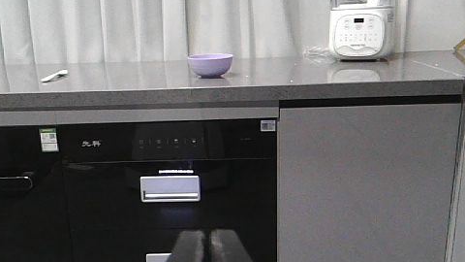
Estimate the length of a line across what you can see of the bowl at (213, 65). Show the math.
Physical span ≈ 11.3 cm
Edge pixels: (189, 65), (230, 65)
Span in pixels = 230 - 189 = 41 px
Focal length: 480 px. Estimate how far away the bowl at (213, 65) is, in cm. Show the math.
Depth = focal length × physical span / span in pixels = 480 × 11.3 / 41 = 132.3 cm
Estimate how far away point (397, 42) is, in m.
1.751
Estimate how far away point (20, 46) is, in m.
1.840
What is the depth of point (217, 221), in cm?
133.6
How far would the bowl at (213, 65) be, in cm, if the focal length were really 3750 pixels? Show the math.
Depth = focal length × physical span / span in pixels = 3750 × 11.3 / 41 = 1033.5 cm
